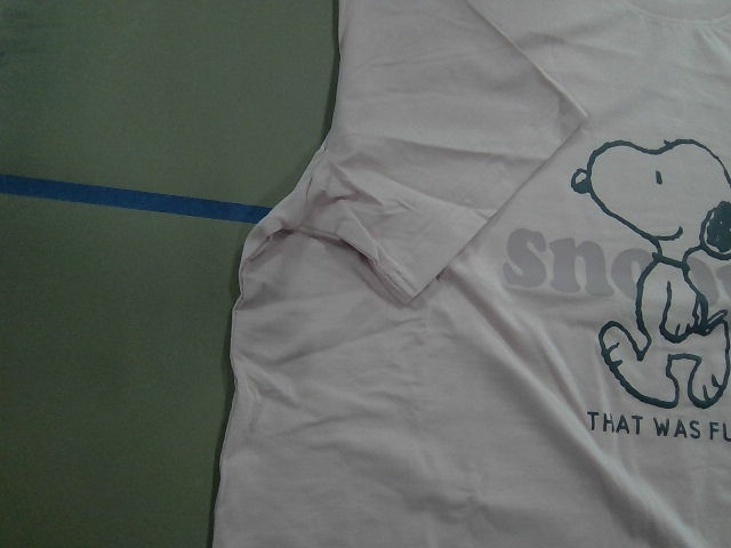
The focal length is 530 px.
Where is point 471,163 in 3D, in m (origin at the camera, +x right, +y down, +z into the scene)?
(0.062, -0.067, 0.314)

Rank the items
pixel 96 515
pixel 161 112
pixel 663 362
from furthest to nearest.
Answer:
1. pixel 663 362
2. pixel 161 112
3. pixel 96 515

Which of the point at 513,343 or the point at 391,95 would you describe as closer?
the point at 513,343

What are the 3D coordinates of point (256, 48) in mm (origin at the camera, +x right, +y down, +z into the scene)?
(-63, -132, 307)

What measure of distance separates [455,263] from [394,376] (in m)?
0.072

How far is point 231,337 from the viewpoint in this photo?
270 millimetres

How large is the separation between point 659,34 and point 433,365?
27.9cm

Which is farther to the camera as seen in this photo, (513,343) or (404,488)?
(513,343)

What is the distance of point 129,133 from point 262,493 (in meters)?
0.200

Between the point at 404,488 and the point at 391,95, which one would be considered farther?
the point at 391,95

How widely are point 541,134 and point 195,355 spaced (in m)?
0.240

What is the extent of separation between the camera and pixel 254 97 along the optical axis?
30.1 cm

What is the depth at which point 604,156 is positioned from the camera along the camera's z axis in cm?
33.3

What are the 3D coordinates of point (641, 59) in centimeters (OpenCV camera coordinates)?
(18.4, -14.5, 35.3)

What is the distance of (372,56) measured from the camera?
0.319 metres

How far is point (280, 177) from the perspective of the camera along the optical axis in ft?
0.964

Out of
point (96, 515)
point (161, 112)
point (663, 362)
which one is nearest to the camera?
point (96, 515)

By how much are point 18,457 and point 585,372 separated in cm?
29.2

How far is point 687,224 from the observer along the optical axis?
13.09 inches

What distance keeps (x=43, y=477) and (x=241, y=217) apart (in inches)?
6.12

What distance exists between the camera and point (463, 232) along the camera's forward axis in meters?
0.303

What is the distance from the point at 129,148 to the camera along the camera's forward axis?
0.283 m

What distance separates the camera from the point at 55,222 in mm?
270
